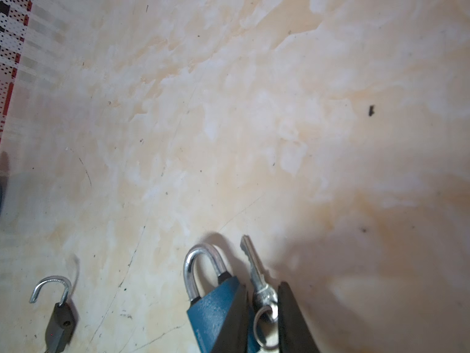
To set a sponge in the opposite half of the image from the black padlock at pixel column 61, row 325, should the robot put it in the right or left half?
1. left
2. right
2. right
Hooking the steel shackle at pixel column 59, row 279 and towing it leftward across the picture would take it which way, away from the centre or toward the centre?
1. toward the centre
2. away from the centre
2. away from the centre
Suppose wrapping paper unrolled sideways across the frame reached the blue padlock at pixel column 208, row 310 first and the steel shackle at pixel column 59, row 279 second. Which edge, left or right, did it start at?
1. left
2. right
2. right
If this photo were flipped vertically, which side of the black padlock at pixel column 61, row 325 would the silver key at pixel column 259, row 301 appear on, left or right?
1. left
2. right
2. right
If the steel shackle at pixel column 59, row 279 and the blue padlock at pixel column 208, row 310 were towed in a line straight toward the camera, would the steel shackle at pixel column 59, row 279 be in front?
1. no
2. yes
1. no
